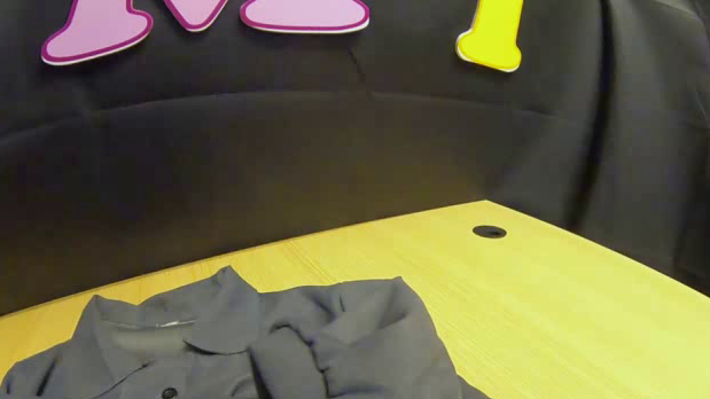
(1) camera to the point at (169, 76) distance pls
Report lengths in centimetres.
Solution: 34.0 centimetres from the camera.
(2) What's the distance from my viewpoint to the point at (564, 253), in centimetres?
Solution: Roughly 46.0 centimetres.
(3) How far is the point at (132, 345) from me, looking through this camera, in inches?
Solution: Depth: 11.0 inches.
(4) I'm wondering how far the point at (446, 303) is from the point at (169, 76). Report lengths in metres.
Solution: ~0.399 metres
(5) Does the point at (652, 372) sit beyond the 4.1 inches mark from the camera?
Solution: yes
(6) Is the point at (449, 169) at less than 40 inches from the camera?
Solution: yes
